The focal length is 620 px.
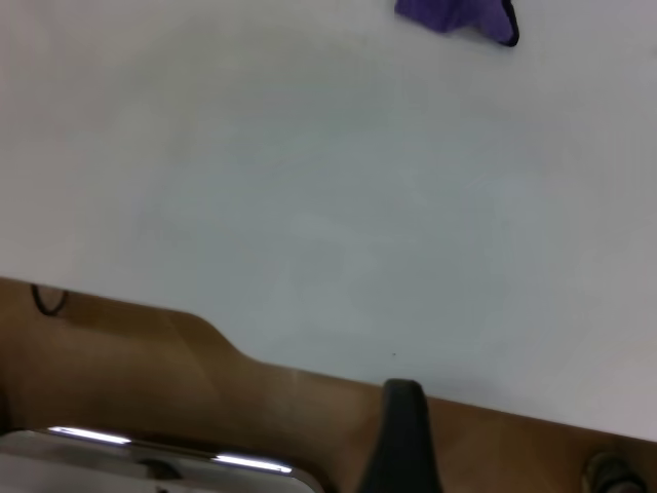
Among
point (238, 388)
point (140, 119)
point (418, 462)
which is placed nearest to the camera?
point (418, 462)

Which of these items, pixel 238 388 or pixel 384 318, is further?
pixel 238 388

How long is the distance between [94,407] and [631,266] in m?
0.527

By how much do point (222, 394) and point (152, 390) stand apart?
7.4 centimetres

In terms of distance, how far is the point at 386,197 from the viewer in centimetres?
46.7

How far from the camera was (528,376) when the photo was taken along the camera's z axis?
17.42 inches

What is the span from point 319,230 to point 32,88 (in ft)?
0.826

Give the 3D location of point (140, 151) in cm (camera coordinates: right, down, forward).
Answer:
(-14.0, -7.7, 48.0)

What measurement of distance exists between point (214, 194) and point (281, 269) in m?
0.077

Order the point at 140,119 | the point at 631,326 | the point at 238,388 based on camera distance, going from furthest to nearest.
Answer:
the point at 238,388, the point at 140,119, the point at 631,326

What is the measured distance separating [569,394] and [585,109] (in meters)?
0.210

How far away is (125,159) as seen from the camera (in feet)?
1.572

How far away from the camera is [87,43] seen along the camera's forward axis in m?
0.495

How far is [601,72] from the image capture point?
18.70 inches

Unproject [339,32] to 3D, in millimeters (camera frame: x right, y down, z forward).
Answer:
(13, -171, 489)

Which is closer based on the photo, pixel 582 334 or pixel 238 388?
pixel 582 334

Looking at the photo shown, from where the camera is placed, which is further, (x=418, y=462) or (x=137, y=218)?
(x=137, y=218)

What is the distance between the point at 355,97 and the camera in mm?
480

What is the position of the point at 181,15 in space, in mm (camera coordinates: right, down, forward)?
(-112, -186, 496)

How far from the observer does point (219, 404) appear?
2.146ft

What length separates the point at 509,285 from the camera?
45.3 centimetres

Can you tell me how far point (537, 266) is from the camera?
1.491 ft

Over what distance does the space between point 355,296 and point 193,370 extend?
27.5 centimetres
